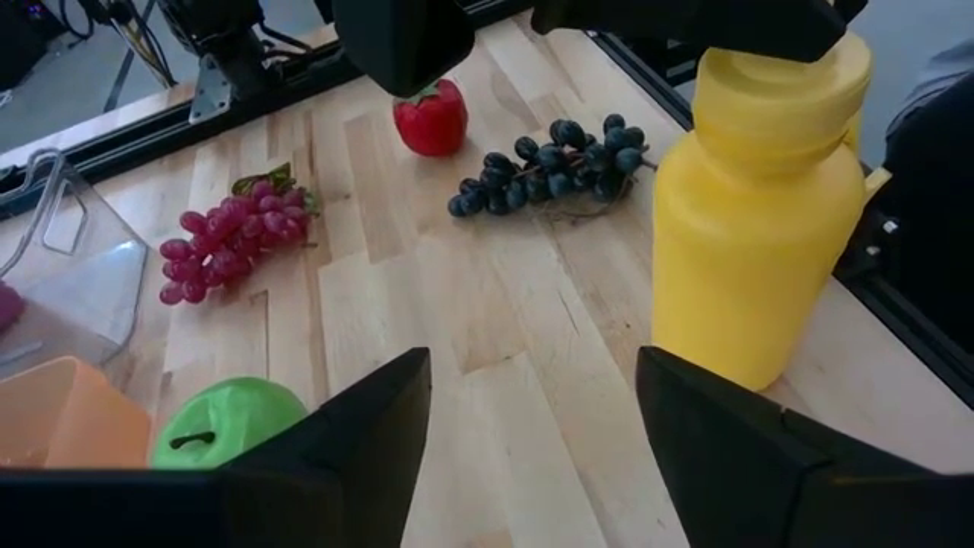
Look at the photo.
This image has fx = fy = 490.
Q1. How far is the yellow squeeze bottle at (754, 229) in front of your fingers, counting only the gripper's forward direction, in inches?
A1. 2.8 inches

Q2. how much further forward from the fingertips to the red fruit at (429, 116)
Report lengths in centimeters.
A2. 33.2 centimeters

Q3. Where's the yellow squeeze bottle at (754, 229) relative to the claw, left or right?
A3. right

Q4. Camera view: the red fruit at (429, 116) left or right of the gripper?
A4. left

